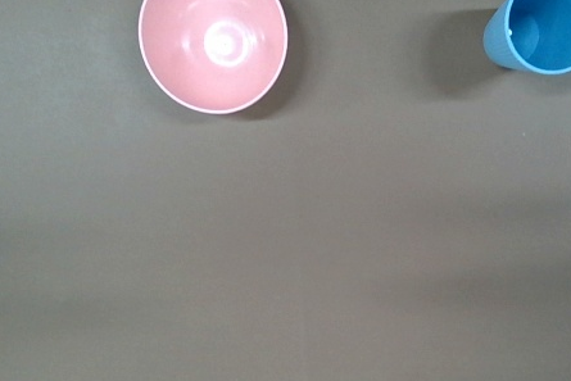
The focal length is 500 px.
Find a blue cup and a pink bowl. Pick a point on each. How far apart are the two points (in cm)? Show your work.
Blue cup: pixel (552, 26), depth ≈ 46.1 cm
Pink bowl: pixel (212, 17), depth ≈ 47.9 cm
Gap in the image plane ≈ 32.2 cm
Depth gap = 47.9 − 46.1 = 1.8 cm
Straight-line distance = √(gap in the image plane² + depth gap²) = √(32.2² + 1.8²) = 32.3 cm
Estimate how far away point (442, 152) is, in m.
0.521
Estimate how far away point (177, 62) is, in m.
0.480
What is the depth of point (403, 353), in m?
0.580
